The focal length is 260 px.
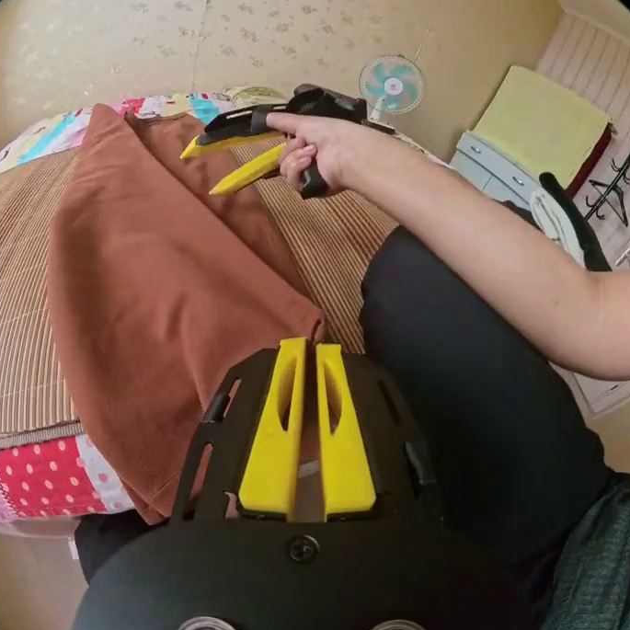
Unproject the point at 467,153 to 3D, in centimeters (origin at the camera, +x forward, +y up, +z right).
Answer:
(183.4, 147.4, 133.2)

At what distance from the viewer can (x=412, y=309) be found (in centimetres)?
23.1

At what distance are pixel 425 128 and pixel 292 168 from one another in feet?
7.471

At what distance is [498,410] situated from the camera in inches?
6.70

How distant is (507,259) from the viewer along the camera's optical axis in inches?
6.22

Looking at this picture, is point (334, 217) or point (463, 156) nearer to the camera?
point (334, 217)

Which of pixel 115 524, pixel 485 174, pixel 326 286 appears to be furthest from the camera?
pixel 485 174

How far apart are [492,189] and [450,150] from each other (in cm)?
58.3

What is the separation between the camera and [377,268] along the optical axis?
27.8 cm

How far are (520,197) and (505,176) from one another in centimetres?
21.6

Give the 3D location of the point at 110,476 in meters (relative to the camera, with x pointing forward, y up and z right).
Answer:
(0.144, -0.127, -0.170)

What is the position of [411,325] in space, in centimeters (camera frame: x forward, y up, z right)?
(22.9, -0.8, 8.9)

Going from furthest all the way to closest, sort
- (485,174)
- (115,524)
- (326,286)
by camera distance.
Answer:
(485,174) → (326,286) → (115,524)

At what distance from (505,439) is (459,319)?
0.359 feet

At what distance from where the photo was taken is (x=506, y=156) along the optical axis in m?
1.566

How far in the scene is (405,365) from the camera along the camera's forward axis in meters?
0.227

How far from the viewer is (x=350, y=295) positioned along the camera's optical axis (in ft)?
1.159

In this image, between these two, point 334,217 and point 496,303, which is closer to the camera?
point 496,303

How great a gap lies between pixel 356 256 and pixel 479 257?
254 mm

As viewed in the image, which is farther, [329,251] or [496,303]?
[329,251]

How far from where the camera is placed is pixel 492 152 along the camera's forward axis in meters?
1.638

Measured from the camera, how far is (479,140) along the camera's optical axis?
67.47 inches

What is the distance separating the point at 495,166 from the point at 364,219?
2.102 metres
